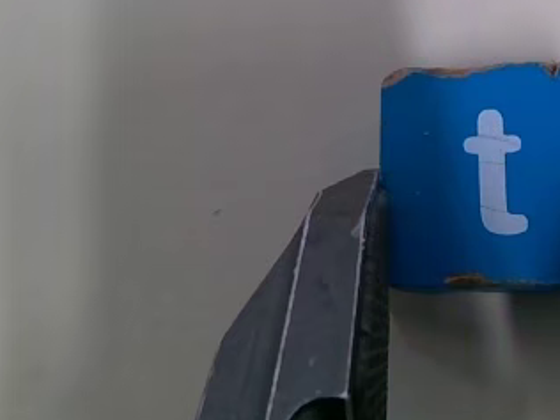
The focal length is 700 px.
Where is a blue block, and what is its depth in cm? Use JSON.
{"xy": [495, 155], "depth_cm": 9.6}
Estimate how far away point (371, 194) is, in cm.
9.2
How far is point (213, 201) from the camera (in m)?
0.107
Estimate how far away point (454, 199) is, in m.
0.096
